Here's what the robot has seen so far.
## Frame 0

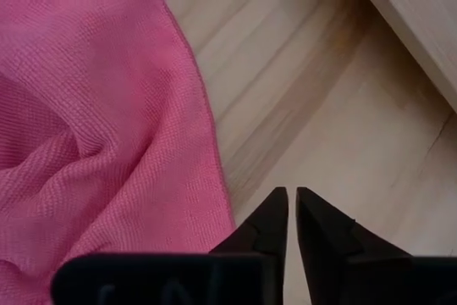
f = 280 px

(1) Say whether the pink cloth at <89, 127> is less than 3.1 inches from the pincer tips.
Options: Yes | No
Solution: No
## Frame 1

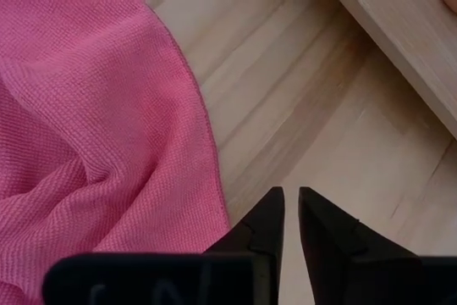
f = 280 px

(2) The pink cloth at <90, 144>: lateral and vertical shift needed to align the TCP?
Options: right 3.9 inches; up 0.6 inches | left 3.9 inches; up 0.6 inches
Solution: left 3.9 inches; up 0.6 inches
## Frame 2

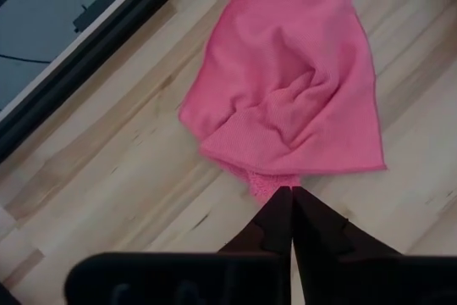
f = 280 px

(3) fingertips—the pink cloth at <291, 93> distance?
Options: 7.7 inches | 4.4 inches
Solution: 7.7 inches
